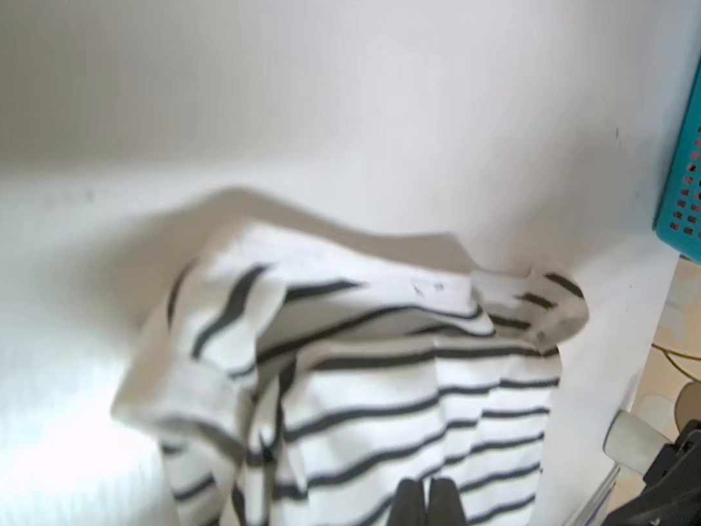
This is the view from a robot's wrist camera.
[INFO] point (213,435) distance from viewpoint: 12.3cm.
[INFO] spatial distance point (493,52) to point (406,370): 12.5cm.
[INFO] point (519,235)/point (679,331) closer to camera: Point (519,235).
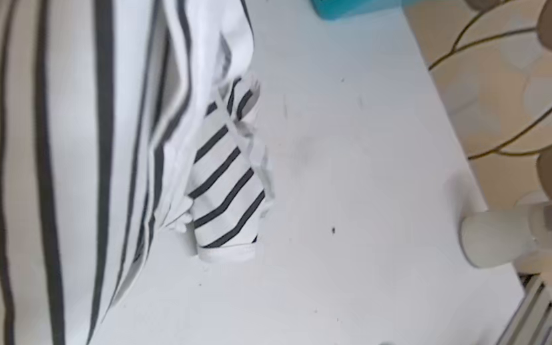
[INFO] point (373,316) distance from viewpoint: 41.9cm.
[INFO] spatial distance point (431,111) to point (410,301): 24.3cm.
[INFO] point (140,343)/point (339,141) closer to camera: Point (140,343).
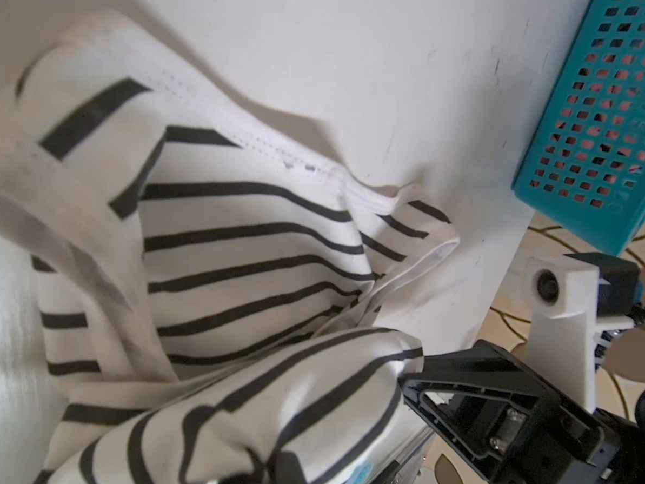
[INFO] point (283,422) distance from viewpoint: 9.8cm.
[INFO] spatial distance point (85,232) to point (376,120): 15.2cm.
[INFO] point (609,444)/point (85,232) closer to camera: Point (85,232).
